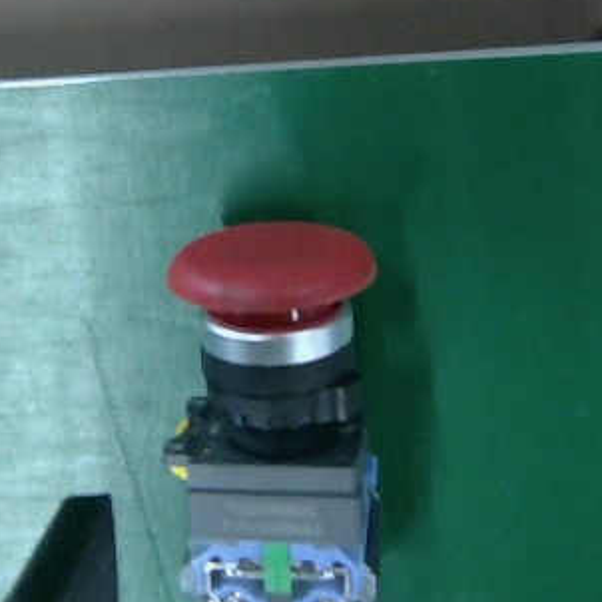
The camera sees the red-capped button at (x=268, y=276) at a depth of 7 in.
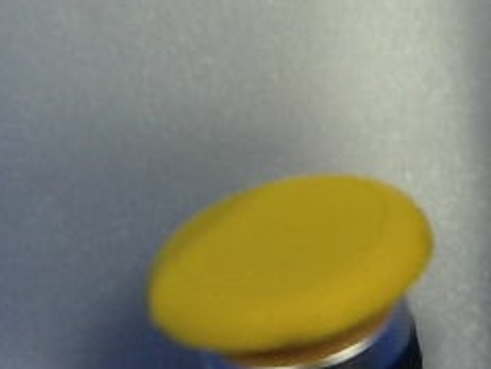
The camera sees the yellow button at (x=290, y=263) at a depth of 5 in.
